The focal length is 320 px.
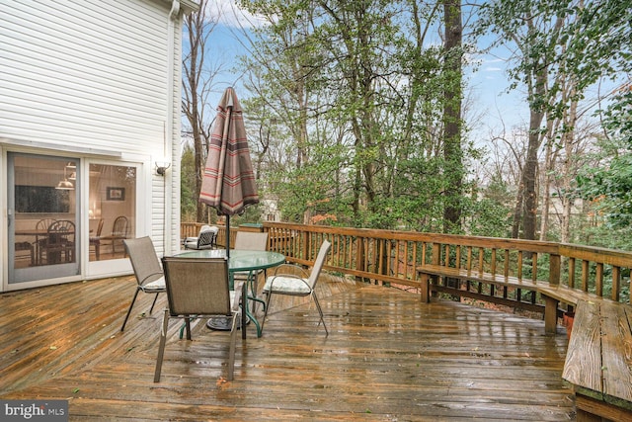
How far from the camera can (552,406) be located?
2.00 metres

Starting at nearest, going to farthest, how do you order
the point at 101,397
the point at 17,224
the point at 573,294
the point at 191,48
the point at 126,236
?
the point at 101,397 < the point at 573,294 < the point at 17,224 < the point at 126,236 < the point at 191,48

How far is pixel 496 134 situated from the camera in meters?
10.5

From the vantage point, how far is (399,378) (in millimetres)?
2344

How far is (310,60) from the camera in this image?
7.02 metres

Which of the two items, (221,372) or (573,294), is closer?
(221,372)

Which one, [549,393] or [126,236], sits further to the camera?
[126,236]

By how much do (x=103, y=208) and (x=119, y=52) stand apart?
8.67ft

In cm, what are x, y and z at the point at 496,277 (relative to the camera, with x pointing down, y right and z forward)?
(78, 213, 374)

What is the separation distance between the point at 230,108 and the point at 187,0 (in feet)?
15.0

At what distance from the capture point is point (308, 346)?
2877 millimetres

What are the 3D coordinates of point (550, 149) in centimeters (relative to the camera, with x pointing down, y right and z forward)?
(-171, 655, 886)

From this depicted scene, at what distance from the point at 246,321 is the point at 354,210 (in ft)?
14.4

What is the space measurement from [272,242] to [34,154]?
415 centimetres

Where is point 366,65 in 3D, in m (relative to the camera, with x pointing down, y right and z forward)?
(-2.98, 1.04, 6.51)

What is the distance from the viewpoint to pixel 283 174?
6938 mm

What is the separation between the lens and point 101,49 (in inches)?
204

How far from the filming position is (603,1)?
10.9 ft

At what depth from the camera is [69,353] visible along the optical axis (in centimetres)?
267

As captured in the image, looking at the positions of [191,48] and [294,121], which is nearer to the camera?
[294,121]

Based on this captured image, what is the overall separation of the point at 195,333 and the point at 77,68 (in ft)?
15.3

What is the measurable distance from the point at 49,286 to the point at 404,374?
5.25m

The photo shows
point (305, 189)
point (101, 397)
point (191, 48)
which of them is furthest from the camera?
point (191, 48)
